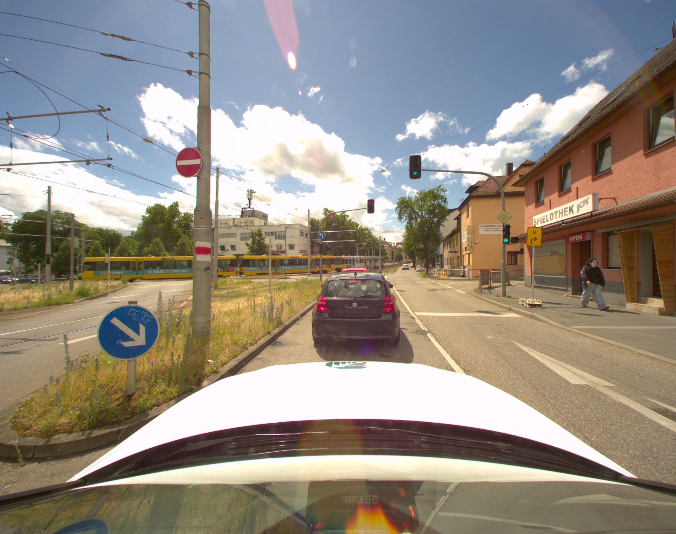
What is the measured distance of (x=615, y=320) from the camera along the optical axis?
6.41 meters

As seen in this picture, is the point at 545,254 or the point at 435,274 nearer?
the point at 545,254

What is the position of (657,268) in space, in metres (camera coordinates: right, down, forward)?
(8.76, 0.09, 7.04)

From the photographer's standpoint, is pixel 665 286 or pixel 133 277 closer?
pixel 665 286

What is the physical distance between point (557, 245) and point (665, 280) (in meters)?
5.61

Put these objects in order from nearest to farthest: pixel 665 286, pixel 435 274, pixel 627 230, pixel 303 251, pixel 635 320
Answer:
pixel 635 320 → pixel 665 286 → pixel 627 230 → pixel 435 274 → pixel 303 251

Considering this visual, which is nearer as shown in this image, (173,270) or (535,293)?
(535,293)

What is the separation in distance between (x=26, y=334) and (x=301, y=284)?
421 inches

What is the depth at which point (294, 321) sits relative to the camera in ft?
21.9

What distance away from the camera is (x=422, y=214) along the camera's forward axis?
127 feet

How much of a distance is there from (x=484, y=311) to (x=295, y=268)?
38706 millimetres

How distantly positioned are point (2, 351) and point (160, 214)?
260 feet

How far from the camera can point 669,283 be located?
695cm

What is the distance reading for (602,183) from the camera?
9378 mm

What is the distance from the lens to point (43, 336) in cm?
594

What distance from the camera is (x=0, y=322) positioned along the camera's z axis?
7643mm

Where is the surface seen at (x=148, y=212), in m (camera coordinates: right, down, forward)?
(-52.89, -14.35, 68.95)

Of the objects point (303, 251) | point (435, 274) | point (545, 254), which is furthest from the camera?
point (303, 251)

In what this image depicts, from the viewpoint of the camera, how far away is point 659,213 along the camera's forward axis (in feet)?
22.9

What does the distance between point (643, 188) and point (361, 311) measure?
998 cm

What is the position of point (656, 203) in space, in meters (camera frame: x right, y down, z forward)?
(7.95, -1.55, 6.40)

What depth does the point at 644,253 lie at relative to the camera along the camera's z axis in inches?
311

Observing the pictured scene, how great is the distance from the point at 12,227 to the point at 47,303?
87.2m
